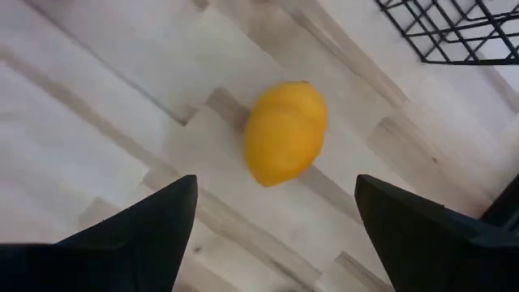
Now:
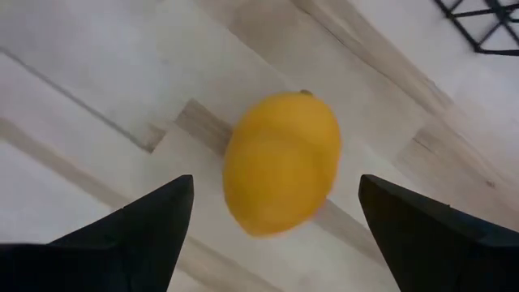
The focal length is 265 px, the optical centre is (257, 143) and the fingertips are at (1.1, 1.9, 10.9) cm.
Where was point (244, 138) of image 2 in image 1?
[262, 112]
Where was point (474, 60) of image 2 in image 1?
[422, 67]
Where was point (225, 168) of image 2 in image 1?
[246, 134]
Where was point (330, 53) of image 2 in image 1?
[320, 56]
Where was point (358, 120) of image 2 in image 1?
[340, 107]
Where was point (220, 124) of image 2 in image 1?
[239, 106]
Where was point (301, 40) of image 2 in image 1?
[300, 46]
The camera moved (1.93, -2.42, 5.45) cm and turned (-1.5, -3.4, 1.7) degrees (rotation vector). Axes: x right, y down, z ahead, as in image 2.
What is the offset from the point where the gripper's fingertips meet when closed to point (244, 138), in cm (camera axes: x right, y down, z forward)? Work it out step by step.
Same point in image 1: (262, 112)
Lens distortion: small
With the camera's turn undone = (262, 112) rotated by (1.5, 3.4, -1.7) degrees = (277, 104)
Shift in y = 104 − 138 = -34 px
Pixels from centre = 104 − 143 = -39 px
Depth = (focal length × move down − pixels from centre × move ahead) ÷ shift = (265 × (-2.42) − (-39) × 5.45) ÷ (-34) = (-641.3 − (-212.55)) ÷ (-34) = -428.75 ÷ (-34) = 12.6 cm
Right of the camera = (x − centre x) × depth ÷ focal length = (244 − 257) × 12.6 ÷ 265 = -0.6 cm
Down from the camera = (y − centre y) × depth ÷ focal length = (138 − 143) × 12.6 ÷ 265 = -0.2 cm
Offset = (right, down, depth) − fingertips = (-0.6, -0.2, 12.6) − (1.1, 1.9, 10.9) = (-1.7, -2.1, 1.7) cm
Between the fingers? no
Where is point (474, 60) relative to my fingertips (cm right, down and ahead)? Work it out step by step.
Same point in image 1: (422, 67)
Lens distortion: small
With the camera's turn undone = (422, 67) rotated by (1.5, 3.4, -1.7) degrees = (444, 51)
Shift in x = 444 − 474 = -30 px
Pixels from centre = 444 − 257 = 187 px
Depth = (focal length × move right − pixels from centre × move ahead) ÷ shift = (265 × 1.93 − 187 × 5.45) ÷ (-30) = (511.45 − 1019.15) ÷ (-30) = -507.7 ÷ (-30) = 16.9 cm
Right of the camera ≈ 14.1 cm
Down from the camera ≈ -5.4 cm
Offset = (right, down, depth) − fingertips = (14.1, -5.4, 16.9) − (1.1, 1.9, 10.9) = (13.0, -7.3, 6.0) cm
Between the fingers? no
